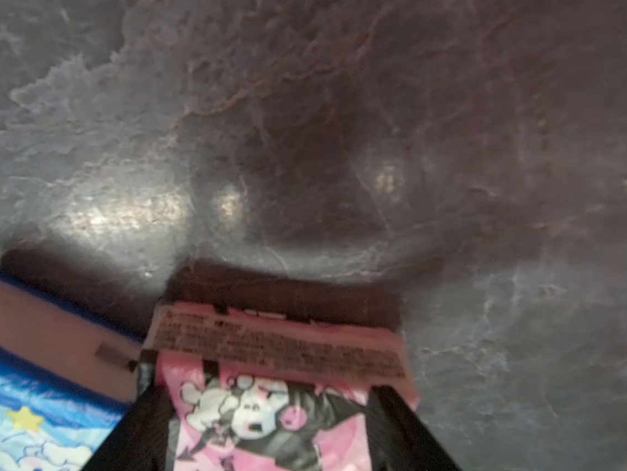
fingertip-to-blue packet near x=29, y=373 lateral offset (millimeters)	60 left
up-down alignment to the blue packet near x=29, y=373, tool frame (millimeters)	9 up
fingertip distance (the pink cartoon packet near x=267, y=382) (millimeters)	8
